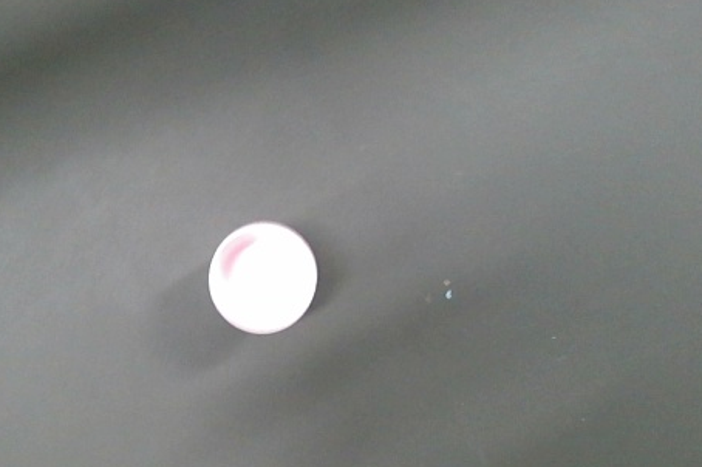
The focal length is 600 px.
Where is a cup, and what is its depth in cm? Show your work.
Location: (265, 280)
Opposite edges: (223, 317), (302, 239)
Size in the image = √((302 − 223)² + (317 − 239)²) = 111 px
Actual size ≈ 7.9 cm
Depth = focal length × actual size / size in the image = 600 × 7.9 / 111 = 42.7 cm
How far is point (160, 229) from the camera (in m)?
0.49
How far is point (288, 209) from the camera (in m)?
0.50
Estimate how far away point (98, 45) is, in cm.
46.7
